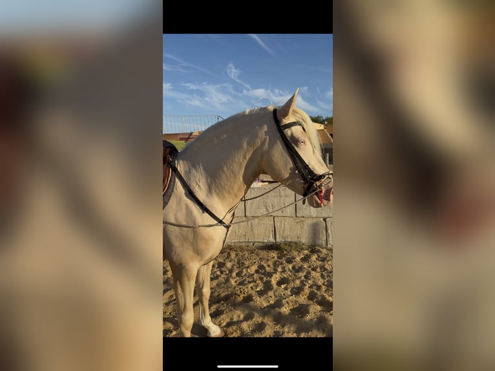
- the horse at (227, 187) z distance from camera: 2.01 m.
